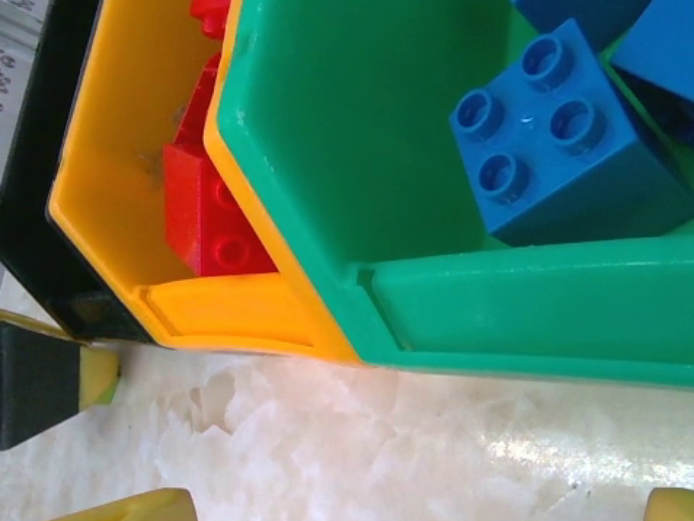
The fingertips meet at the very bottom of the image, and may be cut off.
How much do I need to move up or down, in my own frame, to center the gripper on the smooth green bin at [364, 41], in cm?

6.9 cm up.

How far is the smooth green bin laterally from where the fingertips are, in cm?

Something like 1.2 cm to the left.

